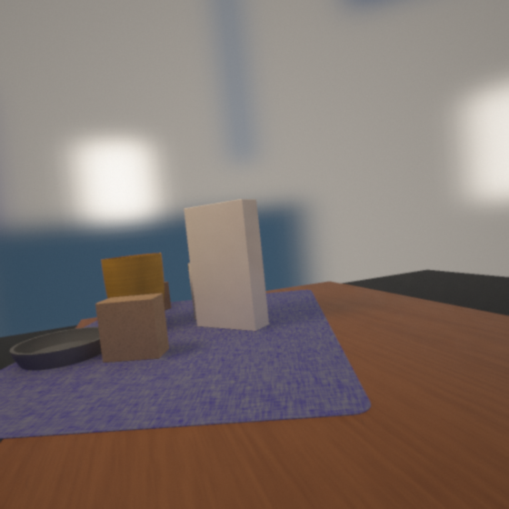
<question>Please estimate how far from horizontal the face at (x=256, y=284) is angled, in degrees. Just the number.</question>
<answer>90</answer>
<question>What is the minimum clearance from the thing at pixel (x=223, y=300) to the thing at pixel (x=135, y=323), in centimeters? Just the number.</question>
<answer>10.3</answer>
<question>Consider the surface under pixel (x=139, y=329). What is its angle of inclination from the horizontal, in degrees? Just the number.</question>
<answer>90</answer>
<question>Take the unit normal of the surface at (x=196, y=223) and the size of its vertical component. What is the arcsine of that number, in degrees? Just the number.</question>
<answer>0</answer>
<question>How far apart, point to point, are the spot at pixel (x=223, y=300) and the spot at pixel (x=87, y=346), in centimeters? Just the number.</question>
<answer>19.7</answer>
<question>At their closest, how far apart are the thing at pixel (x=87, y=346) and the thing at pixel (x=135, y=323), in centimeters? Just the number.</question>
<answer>1.5</answer>
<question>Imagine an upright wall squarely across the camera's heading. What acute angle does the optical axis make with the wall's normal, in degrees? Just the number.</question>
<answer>4</answer>
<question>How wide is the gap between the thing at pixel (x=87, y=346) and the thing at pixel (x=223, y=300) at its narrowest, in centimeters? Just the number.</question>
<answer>13.2</answer>
